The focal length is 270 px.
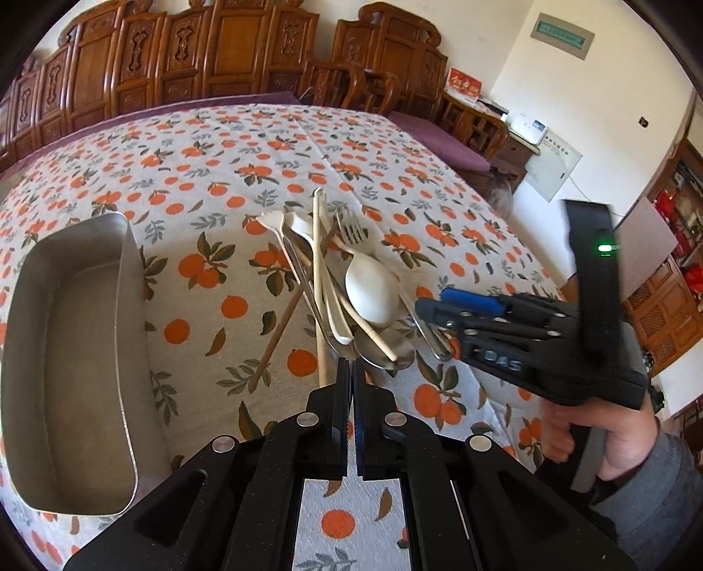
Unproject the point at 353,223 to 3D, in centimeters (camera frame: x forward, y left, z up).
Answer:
(29.1, -0.2, 8.4)

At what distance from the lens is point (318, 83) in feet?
2.617

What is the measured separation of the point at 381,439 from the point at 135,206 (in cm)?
33.1

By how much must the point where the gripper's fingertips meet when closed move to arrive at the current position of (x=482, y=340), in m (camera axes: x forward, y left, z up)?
(0.001, -0.070, 0.013)

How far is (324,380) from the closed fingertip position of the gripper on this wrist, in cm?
5.6

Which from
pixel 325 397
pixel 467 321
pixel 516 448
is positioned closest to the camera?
pixel 325 397

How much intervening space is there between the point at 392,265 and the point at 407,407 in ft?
0.462

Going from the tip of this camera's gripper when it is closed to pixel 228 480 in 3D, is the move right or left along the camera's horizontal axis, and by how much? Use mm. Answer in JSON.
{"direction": "left", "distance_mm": 31}

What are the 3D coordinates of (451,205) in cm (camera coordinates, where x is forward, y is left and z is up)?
(39.6, -16.0, 15.0)

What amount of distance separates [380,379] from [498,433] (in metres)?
0.119

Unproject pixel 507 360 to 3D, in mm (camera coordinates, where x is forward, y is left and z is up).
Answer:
(121, -81, -32)

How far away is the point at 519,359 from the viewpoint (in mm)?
116

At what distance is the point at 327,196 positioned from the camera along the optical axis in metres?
0.312

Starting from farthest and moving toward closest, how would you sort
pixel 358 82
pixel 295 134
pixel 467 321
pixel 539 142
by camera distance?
pixel 539 142 → pixel 358 82 → pixel 295 134 → pixel 467 321

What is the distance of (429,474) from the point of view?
5.4 cm

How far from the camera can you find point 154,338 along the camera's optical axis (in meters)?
0.158

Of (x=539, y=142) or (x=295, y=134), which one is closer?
(x=295, y=134)

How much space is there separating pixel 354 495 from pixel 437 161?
59.5cm

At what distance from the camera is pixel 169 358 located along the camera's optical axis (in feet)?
0.506

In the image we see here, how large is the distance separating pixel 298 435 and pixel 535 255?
6.307ft

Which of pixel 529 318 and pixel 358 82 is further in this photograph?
pixel 358 82

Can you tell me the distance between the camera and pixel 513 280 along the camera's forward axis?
32.5cm

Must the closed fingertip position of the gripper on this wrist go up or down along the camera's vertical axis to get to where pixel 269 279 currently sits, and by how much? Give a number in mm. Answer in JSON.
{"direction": "up", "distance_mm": 51}

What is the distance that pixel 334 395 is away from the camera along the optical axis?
94mm

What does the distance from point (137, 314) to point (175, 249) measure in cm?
8.4

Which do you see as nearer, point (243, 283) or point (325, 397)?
point (325, 397)

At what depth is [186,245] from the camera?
0.698 ft
